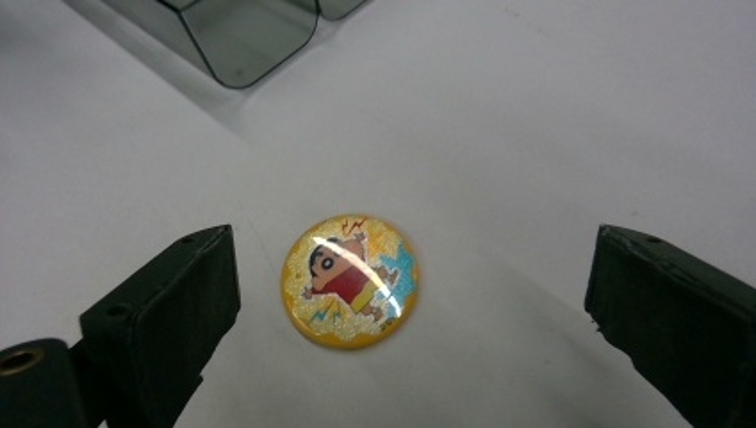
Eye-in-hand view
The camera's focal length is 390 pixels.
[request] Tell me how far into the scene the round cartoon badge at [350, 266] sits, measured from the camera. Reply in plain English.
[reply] Measured from the camera, the round cartoon badge at [350, 266] is 12.2 centimeters away.
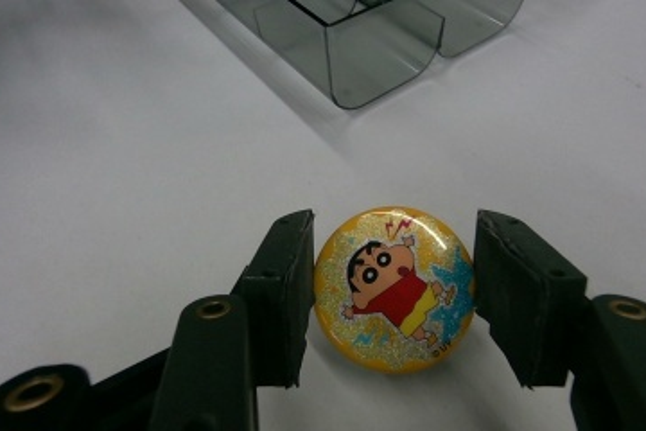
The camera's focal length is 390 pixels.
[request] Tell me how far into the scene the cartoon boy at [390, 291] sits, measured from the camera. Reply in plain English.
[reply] Measured from the camera, the cartoon boy at [390, 291] is 8.6 centimeters away.
